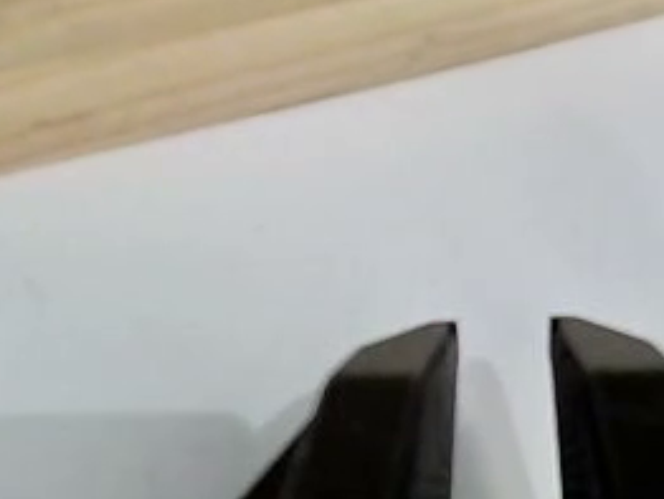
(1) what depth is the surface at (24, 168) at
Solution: In this image, the depth of the surface at (24, 168) is roughly 14.7 centimeters.
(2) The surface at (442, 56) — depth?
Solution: The surface at (442, 56) has a depth from the camera of 15.5 centimeters.
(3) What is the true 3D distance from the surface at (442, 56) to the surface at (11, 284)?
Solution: The segment joining the surface at (442, 56) and the surface at (11, 284) has a length of 8.7 centimeters.
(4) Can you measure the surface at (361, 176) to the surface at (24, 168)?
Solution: A straight line from the surface at (361, 176) to the surface at (24, 168) would be 5.8 centimeters long.
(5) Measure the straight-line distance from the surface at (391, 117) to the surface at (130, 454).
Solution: The distance separating the surface at (391, 117) and the surface at (130, 454) is roughly 7.6 centimeters.
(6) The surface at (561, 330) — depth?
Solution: The distance from the camera to the surface at (561, 330) comes out to 8.9 centimeters.
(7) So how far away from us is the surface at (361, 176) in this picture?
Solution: The estimated depth of the surface at (361, 176) from the camera is 14.1 centimeters.
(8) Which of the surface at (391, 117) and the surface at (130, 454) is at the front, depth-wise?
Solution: In the depth comparison of the surface at (391, 117) and the surface at (130, 454), the closer one is the surface at (130, 454).
